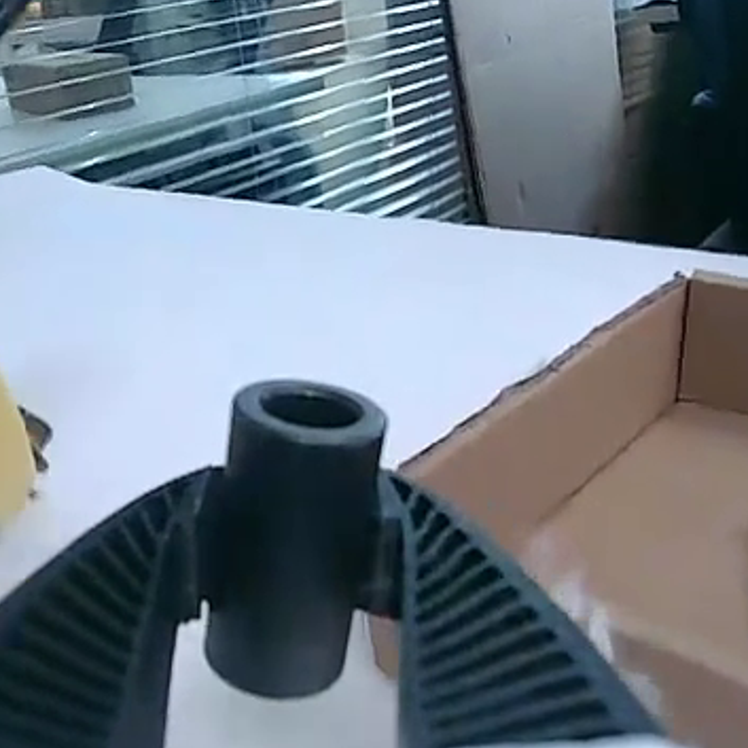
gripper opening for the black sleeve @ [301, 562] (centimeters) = 2.4
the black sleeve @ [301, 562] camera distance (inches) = 4.4
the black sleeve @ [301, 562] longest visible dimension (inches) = 1.5
